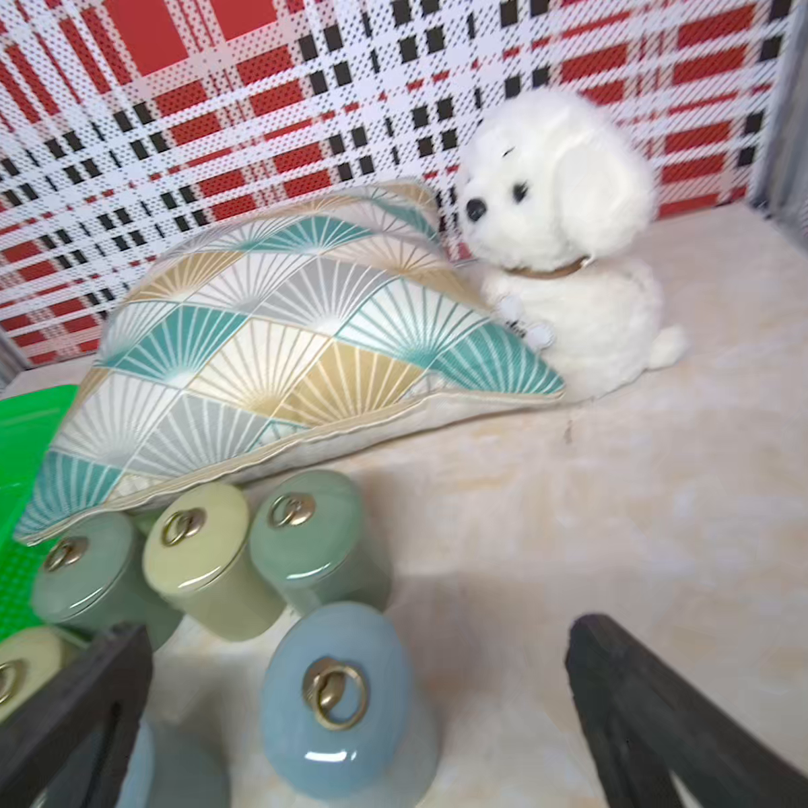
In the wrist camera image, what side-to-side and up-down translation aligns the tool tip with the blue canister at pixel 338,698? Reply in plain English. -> Needs 1 cm to the left and 12 cm down to point at the blue canister at pixel 338,698.
